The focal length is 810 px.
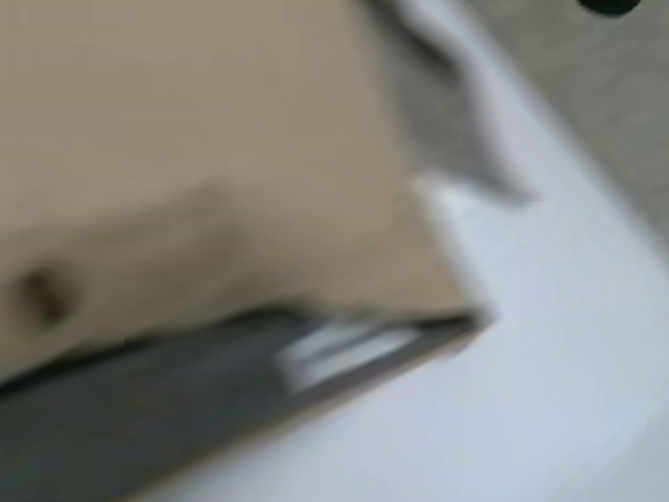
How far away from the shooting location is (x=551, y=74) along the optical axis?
24.11 inches

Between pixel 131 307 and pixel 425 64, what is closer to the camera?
pixel 131 307

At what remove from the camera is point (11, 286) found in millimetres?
231

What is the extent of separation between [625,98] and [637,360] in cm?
22.4

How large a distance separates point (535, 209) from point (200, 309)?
27.2 cm

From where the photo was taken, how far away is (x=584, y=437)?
1.204ft

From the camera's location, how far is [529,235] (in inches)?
17.80

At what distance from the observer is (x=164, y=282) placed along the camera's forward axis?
0.858ft

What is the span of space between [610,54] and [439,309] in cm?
33.5

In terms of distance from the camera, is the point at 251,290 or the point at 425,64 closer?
the point at 251,290

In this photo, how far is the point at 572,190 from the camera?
1.767ft

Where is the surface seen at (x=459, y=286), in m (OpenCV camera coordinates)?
(0.053, 0.015, 0.354)

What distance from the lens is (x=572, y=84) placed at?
0.607 metres

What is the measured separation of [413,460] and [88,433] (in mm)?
123

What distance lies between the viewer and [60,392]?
224 millimetres

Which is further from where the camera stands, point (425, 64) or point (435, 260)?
point (425, 64)

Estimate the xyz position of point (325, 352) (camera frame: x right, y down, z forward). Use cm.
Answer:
(-0.4, 3.5, 28.7)
